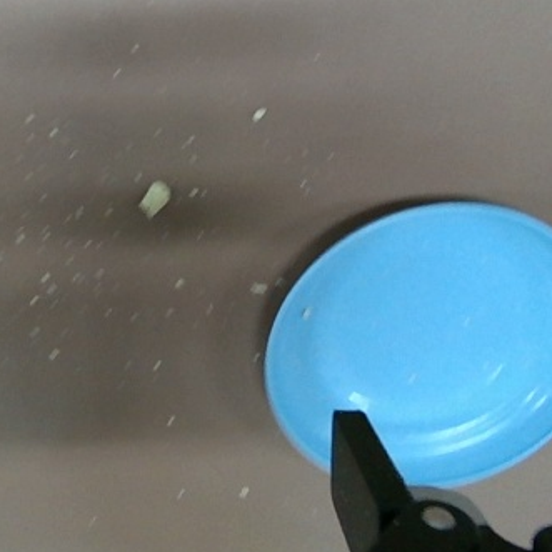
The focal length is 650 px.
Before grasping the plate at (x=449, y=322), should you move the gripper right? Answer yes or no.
Yes.
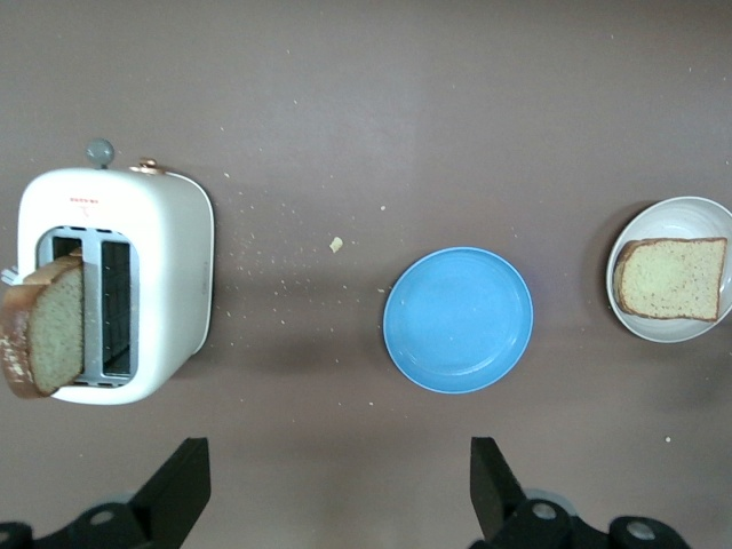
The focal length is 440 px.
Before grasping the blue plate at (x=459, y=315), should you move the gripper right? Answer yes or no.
Yes.
